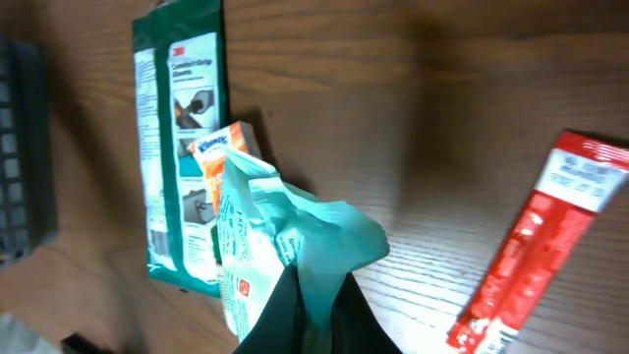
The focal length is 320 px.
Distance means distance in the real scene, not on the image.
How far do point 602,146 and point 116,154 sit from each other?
1.556 ft

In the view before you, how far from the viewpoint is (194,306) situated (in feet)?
1.22

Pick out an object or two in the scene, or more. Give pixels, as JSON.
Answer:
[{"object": "pale teal pouch", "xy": [257, 258]}]

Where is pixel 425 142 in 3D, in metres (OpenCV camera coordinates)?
(0.077, -0.023, 0.216)

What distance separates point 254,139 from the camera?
28.1 centimetres

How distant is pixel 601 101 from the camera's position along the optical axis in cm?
16.7

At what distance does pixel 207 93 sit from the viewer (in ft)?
0.97

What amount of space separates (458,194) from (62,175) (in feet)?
1.86

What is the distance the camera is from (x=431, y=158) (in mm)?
215

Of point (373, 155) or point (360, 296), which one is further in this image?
point (373, 155)

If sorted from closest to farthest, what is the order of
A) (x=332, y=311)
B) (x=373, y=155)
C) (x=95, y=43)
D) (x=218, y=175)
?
(x=332, y=311) → (x=373, y=155) → (x=218, y=175) → (x=95, y=43)

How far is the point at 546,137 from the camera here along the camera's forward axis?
181mm

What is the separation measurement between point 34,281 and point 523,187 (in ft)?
2.70

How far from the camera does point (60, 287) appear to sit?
563 millimetres

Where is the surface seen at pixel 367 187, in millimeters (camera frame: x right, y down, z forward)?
(42, 9, 242)

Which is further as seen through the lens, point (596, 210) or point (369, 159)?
point (369, 159)

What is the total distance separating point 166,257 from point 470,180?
1.041 feet

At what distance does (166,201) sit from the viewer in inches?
13.40
